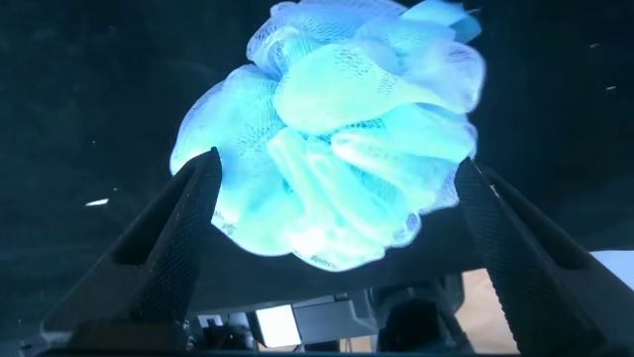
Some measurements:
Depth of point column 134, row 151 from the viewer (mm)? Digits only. 231
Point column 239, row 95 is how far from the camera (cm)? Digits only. 13.0
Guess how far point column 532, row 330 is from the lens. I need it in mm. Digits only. 82
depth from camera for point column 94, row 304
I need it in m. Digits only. 0.066
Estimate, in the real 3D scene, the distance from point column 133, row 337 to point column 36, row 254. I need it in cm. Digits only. 33.9
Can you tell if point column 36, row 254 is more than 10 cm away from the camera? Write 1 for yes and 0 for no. 1
